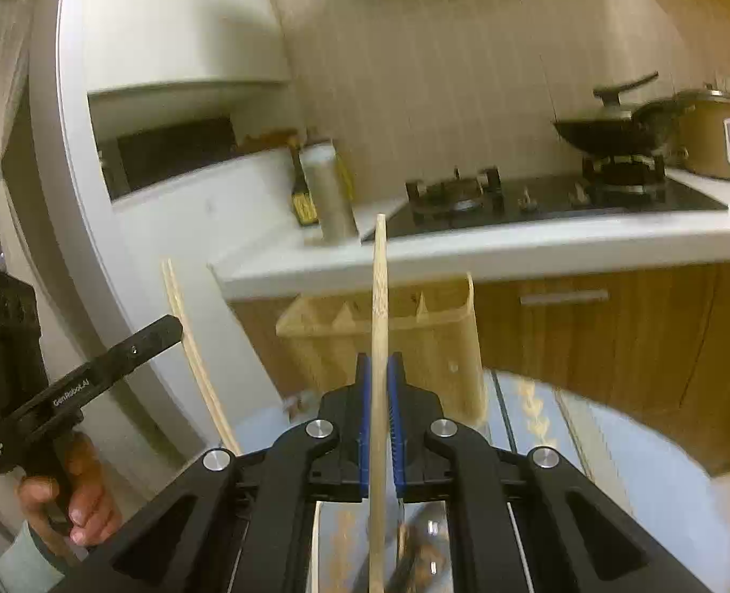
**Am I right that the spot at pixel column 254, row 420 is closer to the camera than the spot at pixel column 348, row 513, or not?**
Nope.

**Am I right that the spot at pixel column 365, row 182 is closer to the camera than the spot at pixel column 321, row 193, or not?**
Nope.

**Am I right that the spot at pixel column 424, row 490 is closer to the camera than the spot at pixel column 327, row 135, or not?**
Yep.

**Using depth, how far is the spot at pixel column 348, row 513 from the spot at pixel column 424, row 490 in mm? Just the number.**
261

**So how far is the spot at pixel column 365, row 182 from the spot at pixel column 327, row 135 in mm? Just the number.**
222

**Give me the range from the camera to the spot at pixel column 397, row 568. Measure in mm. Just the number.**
202

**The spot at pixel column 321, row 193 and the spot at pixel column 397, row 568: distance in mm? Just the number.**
603

